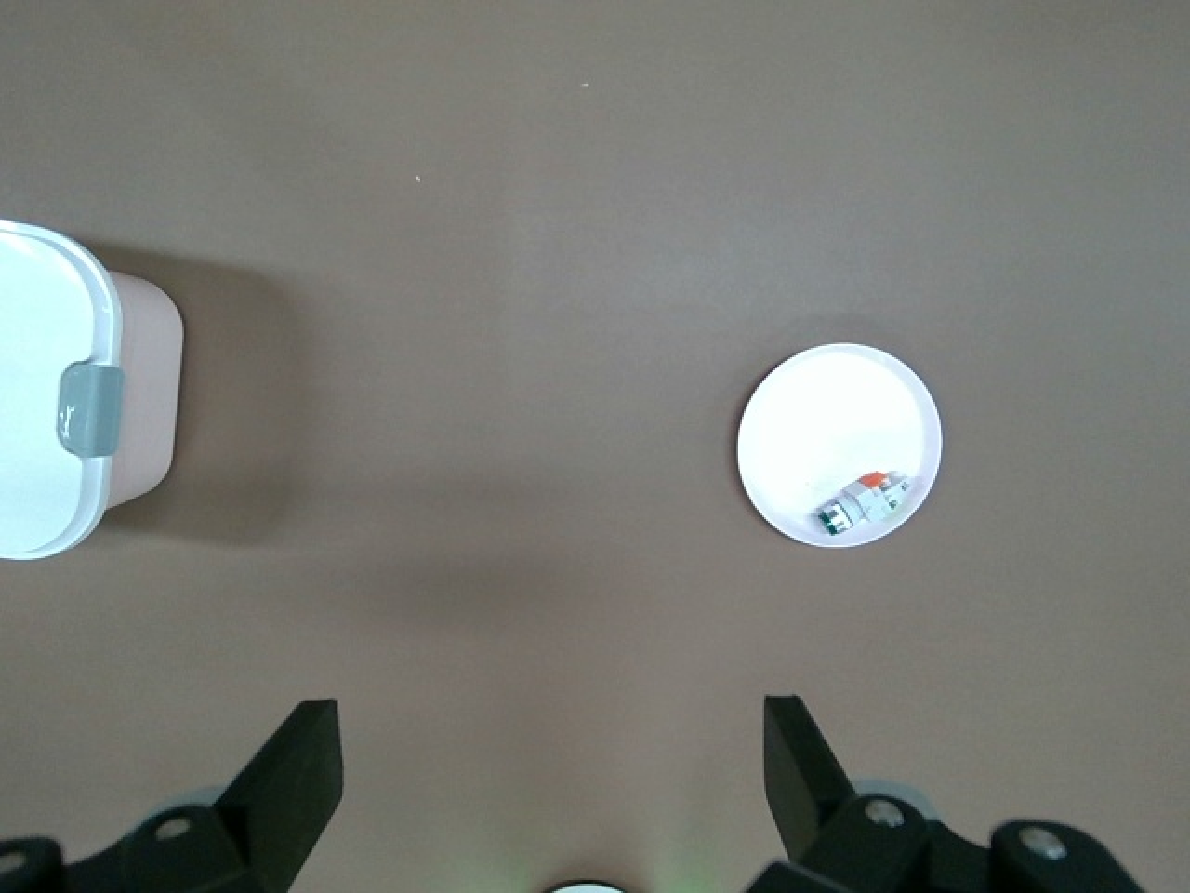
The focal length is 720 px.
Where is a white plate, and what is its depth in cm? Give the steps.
Location: (841, 413)
Endpoints: (739, 445), (941, 445)
Size in pixels = 941 - 739 = 202 px
Physical size ≈ 18.4 cm
Depth = focal length · physical size / size in pixels = 720 · 18.4 / 202 = 65.6 cm
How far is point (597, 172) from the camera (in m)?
0.633
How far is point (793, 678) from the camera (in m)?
0.689
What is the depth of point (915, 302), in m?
0.646
